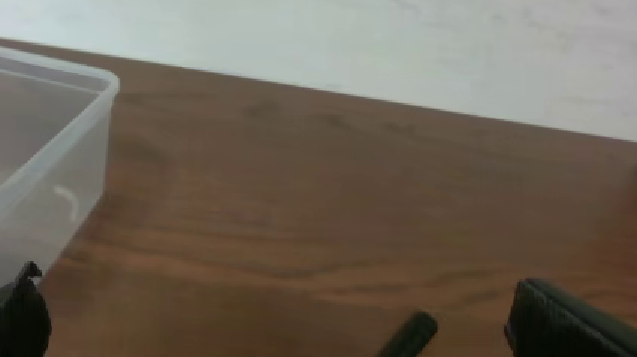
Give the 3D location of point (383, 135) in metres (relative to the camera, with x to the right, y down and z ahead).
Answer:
(0.072, -0.050, 0.554)

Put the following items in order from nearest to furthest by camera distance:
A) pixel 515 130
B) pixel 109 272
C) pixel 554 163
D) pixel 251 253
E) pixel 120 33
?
pixel 109 272 < pixel 251 253 < pixel 120 33 < pixel 554 163 < pixel 515 130

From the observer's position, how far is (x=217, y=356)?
0.281 m

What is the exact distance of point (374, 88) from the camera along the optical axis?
1.981ft

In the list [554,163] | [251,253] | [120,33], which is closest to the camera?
[251,253]

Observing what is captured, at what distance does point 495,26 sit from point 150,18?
401mm

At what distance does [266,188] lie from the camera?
0.423 m

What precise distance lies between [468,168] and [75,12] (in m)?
0.475

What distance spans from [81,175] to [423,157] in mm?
351

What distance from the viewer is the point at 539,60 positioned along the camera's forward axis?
0.602 metres

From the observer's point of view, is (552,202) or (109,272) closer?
(109,272)

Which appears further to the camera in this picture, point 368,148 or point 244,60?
point 244,60

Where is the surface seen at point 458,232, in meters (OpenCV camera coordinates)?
(0.119, 0.045, 0.435)

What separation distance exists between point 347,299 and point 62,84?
24.6cm

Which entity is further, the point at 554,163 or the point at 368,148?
the point at 554,163

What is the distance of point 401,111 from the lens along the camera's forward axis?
0.620 m

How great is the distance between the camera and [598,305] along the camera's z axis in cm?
39.8

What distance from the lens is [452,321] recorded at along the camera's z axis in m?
0.348

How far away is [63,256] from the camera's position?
310mm

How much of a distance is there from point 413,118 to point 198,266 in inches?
14.27

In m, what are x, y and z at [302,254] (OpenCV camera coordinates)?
(-0.013, 0.056, 0.366)

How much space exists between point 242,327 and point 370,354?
0.261 ft

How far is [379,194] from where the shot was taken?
45.2 centimetres
